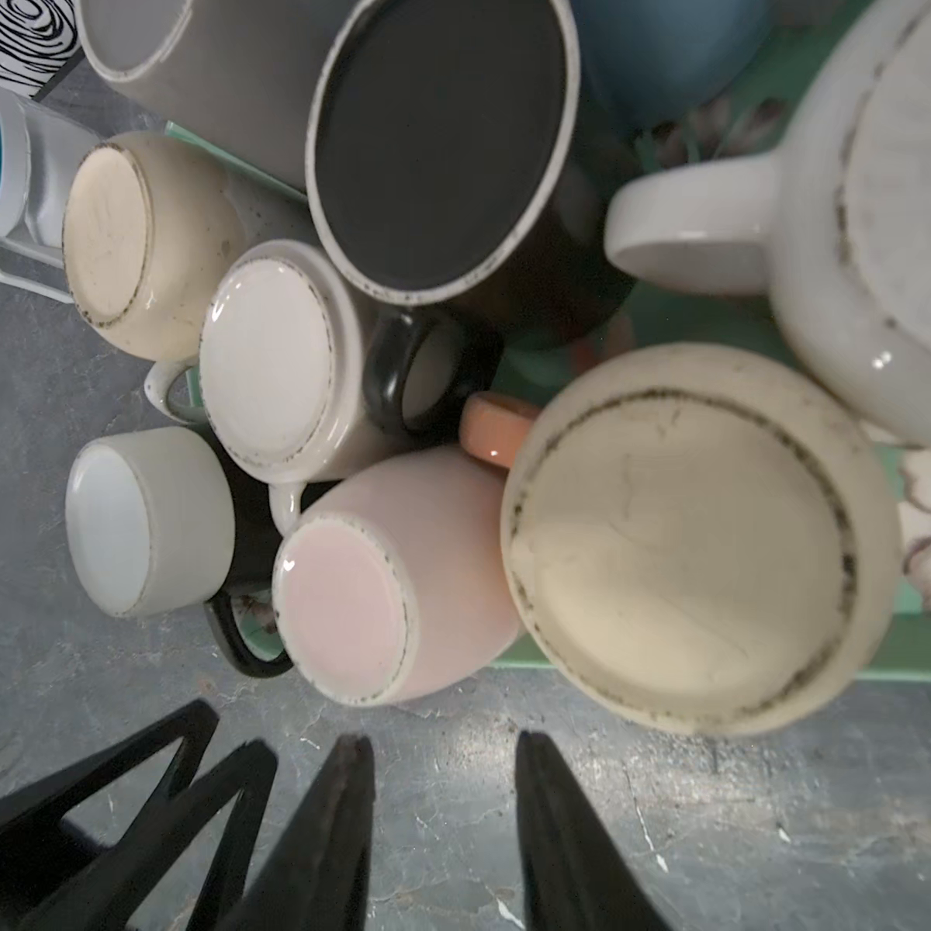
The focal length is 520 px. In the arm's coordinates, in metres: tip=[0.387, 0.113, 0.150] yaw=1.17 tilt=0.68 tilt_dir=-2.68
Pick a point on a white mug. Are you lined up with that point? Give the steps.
White mug: pixel (285, 331)
Going straight down, the gripper lands at: (615, 581)
Error right in the picture ≈ -0.091 m
Error up in the picture ≈ 0.090 m
Picture right, in the arm's axes = (cos(yaw), sin(yaw)) = (cos(1.17), sin(1.17)) = (0.390, 0.921)
Picture up, in the arm's axes = (-sin(yaw), cos(yaw)) = (-0.921, 0.390)
Move = error right × picture right + error up × picture up = -0.091 × (0.390, 0.921) + 0.090 × (-0.921, 0.390) = (-0.118, -0.049) m
Target = tip + move = (0.387, 0.113) + (-0.118, -0.049) = (0.269, 0.064) m
Length of the move = √((-0.118)² + (-0.049)²) = 0.128 m
Lined up (within 0.02 m)? 0.128 ≥ 0.02, so no
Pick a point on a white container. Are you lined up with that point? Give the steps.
White container: pixel (6, 150)
Going straight down, the gripper lands at: (615, 581)
Error right in the picture ≈ -0.332 m
Error up in the picture ≈ 0.214 m
Picture right, in the arm's axes = (cos(yaw), sin(yaw)) = (cos(1.17), sin(1.17)) = (0.390, 0.921)
Picture up, in the arm's axes = (-sin(yaw), cos(yaw)) = (-0.921, 0.390)
Move = error right × picture right + error up × picture up = -0.332 × (0.390, 0.921) + 0.214 × (-0.921, 0.390) = (-0.327, -0.222) m
Target = tip + move = (0.387, 0.113) + (-0.327, -0.222) = (0.060, -0.109) m
Length of the move = √((-0.327)² + (-0.222)²) = 0.395 m
Lined up (within 0.02 m)? 0.395 ≥ 0.02, so no
